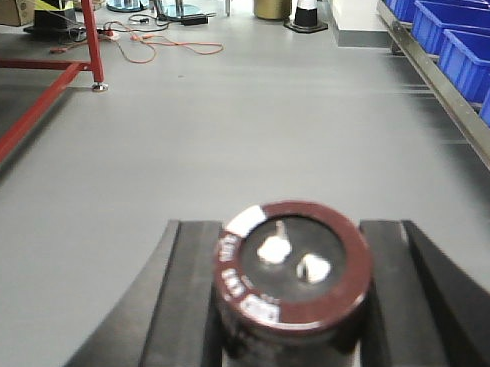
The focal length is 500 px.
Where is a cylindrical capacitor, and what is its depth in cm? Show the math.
Pixel: (293, 262)
Edge pixels: (216, 289), (367, 289)
Span in pixels = 367 − 216 = 151 px
Actual span ≈ 2.8 cm
Distance = focal length × actual span ÷ span in pixels = 500 × 2.8 ÷ 151 = 9.3 cm
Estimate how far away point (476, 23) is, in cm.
230.6
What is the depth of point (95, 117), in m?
2.251
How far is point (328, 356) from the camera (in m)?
0.094
